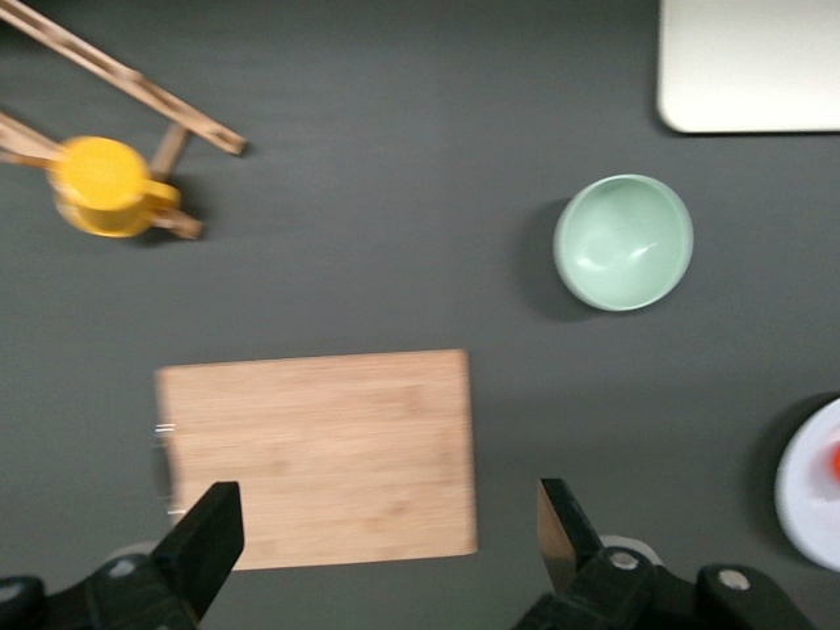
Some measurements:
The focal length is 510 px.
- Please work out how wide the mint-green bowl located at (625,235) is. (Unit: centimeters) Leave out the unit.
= 13.7
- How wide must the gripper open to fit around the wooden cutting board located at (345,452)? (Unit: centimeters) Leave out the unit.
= 24.1
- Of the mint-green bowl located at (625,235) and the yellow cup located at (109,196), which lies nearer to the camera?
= yellow cup
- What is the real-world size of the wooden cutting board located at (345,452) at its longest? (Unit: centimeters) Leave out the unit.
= 34.1
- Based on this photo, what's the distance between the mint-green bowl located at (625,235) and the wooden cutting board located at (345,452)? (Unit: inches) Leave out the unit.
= 15.3
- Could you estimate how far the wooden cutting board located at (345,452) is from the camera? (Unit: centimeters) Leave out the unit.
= 57.0
